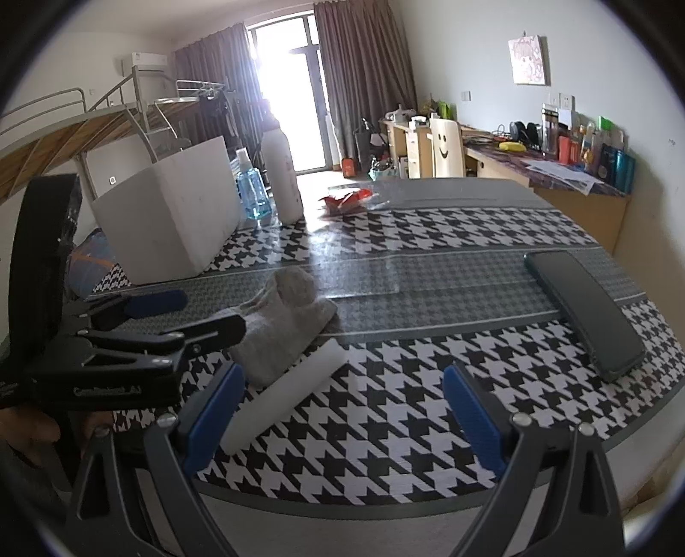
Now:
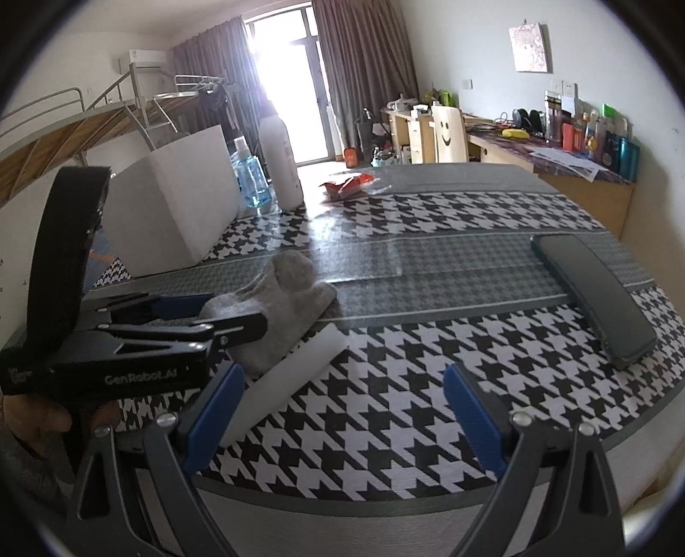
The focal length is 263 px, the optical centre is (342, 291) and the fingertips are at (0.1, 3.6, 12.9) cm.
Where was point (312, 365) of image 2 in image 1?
[314, 378]
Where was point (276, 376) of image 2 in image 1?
[280, 388]
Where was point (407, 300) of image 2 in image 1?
[404, 316]
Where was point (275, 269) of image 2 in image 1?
[277, 284]
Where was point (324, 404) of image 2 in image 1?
[326, 415]
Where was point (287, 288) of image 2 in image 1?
[289, 303]
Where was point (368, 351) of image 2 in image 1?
[367, 365]
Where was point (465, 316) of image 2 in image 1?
[459, 332]
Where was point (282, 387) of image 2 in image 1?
[285, 399]
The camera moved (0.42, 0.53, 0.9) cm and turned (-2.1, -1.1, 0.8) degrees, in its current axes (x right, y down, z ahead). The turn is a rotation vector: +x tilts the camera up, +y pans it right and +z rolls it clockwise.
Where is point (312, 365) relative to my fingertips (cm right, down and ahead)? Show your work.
Same point in image 1: (314, 378)
Lens distortion: small
Without the rotation = (314, 378) rotated by (2.1, 1.1, -0.8) degrees = (321, 368)
Parallax in x = 321 - 312 = 9 px, too small to triangulate
Depth ≈ 15.7 cm
Right of the camera = (x - centre x) * depth / focal length = (312 - 342) * 15.7 / 263 = -1.8 cm
Down from the camera = (y - centre y) * depth / focal length = (365 - 291) * 15.7 / 263 = 4.4 cm
From the fingertips = (right, down, depth) - fingertips = (-1.8, 4.4, 15.7) - (0.1, 3.6, 12.9) = (-1.9, 0.8, 2.8) cm
Would closing now pinch that exact spot? no
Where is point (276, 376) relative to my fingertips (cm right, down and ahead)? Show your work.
Same point in image 1: (280, 388)
Lens distortion: small
Without the rotation = (280, 388) rotated by (2.1, 1.1, -0.8) degrees = (287, 378)
Parallax in x = 287 - 276 = 11 px
Pixels from centre = 287 - 342 = -55 px
Depth = (focal length * move right - pixels from centre * move ahead) / parallax = (263 * 0.42 - (-55) * 0.9) / 11 = (110.46 - (-49.5)) / 11 = 159.96 / 11 = 14.5 cm
Right of the camera ≈ -3.9 cm
Down from the camera ≈ 4.9 cm
From the fingertips = (right, down, depth) - fingertips = (-3.9, 4.9, 14.5) - (0.1, 3.6, 12.9) = (-4.0, 1.3, 1.6) cm
Would closing now pinch that exact spot? maybe
